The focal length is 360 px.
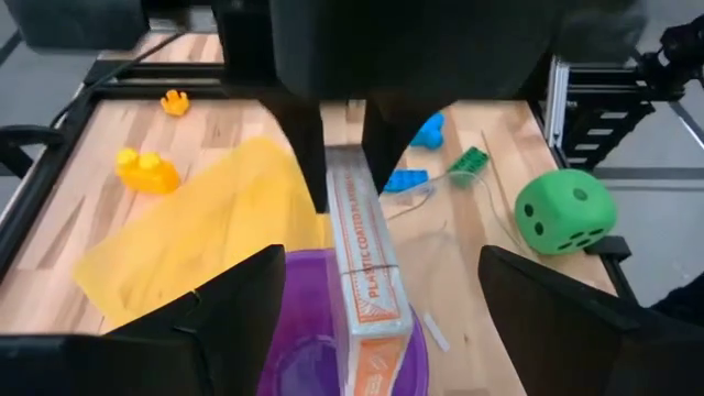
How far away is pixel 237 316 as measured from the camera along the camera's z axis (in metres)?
0.071

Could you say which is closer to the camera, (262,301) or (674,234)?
(262,301)

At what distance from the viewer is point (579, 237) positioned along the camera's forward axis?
1.361 ft

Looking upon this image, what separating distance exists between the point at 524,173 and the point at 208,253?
18.00 inches

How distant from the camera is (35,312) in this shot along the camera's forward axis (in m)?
0.388

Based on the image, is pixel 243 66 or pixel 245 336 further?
pixel 243 66

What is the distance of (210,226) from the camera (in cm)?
45.7

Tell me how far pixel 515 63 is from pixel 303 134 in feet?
0.276

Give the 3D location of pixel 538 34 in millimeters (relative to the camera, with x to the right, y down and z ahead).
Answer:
(32, -29, 61)

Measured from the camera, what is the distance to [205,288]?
2.93 inches

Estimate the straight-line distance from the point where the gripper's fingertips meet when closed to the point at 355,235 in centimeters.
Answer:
1.5

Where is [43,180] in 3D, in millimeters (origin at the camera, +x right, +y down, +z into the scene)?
(-418, -28, 474)

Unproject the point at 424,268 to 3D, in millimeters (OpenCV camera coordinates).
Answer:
(86, 83, 438)

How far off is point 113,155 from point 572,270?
2.129 feet

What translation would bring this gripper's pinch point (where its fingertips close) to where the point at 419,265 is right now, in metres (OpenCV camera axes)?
(0.071, 0.060, 0.331)

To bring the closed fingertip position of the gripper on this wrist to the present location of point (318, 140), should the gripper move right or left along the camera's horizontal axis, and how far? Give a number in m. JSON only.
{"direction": "left", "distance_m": 0.024}

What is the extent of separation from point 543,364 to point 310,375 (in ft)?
1.065

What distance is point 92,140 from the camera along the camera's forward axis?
532 mm

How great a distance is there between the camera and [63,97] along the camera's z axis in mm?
1853

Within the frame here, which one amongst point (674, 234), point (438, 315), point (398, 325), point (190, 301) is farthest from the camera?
point (674, 234)

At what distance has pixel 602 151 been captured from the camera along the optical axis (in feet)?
2.377

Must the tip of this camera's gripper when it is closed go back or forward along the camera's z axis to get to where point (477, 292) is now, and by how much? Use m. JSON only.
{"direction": "forward", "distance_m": 0.315}

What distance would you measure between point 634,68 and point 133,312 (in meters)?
0.892

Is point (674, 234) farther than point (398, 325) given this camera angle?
Yes

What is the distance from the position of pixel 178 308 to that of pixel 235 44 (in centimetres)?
7.6

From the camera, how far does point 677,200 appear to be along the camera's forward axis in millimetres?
1600

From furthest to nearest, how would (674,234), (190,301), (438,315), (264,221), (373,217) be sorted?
(674,234) > (264,221) > (438,315) > (373,217) > (190,301)
